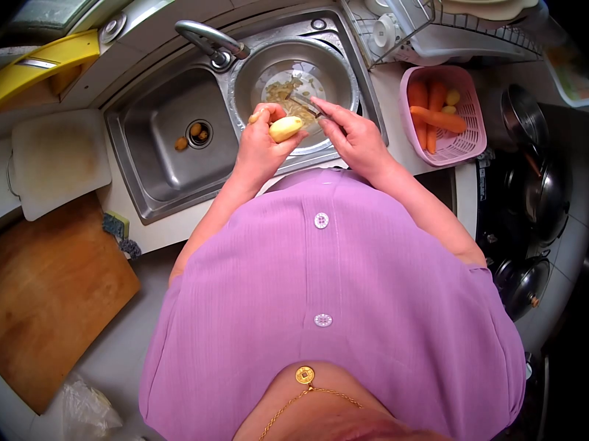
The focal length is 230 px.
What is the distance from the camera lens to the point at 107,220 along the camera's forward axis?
22.45 inches

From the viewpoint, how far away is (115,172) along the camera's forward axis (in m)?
0.53

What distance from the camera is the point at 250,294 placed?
7.79 inches

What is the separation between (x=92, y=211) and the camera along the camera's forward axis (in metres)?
0.53

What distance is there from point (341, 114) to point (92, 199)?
80.3 centimetres

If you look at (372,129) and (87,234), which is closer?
(372,129)

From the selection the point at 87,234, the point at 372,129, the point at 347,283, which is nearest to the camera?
the point at 347,283

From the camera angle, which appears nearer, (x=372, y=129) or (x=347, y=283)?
(x=347, y=283)

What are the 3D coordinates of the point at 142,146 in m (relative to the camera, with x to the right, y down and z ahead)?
(-0.510, -0.262, 0.610)

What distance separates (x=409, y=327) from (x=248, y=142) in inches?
10.96

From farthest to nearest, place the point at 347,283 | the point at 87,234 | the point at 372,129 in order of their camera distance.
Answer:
1. the point at 87,234
2. the point at 372,129
3. the point at 347,283

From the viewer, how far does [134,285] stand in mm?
683

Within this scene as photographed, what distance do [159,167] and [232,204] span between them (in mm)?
562

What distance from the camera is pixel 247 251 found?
8.31 inches

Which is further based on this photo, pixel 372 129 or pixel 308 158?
pixel 308 158

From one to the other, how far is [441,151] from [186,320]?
63.7 centimetres

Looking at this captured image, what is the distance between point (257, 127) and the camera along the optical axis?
0.28 meters

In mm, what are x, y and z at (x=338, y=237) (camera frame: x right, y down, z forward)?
(40, 15, 204)

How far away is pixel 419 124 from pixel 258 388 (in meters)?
0.58

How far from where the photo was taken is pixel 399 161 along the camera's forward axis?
1.713 ft

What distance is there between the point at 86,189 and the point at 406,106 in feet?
2.98

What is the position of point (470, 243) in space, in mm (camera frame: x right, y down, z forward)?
(271, 31, 267)

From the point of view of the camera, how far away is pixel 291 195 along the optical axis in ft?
0.75
